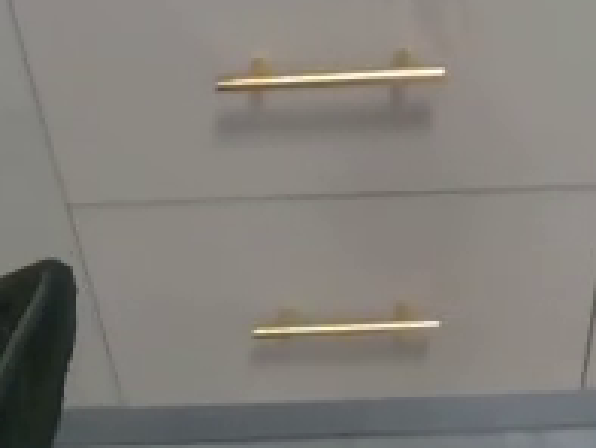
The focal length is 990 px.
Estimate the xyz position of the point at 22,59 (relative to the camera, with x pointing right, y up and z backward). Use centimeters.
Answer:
(-16.9, 10.0, -64.3)

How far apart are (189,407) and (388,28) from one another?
1.348ft

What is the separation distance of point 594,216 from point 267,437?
376 millimetres

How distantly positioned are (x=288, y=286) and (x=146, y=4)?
0.752 feet

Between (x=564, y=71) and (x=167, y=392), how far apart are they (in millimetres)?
403

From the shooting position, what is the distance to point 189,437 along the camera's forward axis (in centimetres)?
90.9

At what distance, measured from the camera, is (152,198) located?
2.300ft

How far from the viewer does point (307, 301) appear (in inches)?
29.35

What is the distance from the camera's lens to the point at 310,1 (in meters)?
0.613

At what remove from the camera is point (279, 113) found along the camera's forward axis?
658 millimetres

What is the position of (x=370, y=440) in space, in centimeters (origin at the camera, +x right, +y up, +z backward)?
(6.7, -19.8, -88.7)

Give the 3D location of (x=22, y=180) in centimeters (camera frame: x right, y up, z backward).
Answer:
(-18.5, 2.8, -69.5)

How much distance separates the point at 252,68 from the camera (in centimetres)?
64.2

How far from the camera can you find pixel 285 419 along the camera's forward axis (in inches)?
34.84

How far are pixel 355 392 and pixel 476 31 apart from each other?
1.045 ft

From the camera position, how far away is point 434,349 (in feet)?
2.512

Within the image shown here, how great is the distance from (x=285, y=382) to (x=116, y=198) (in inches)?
8.23

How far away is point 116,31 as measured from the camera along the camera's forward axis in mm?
632
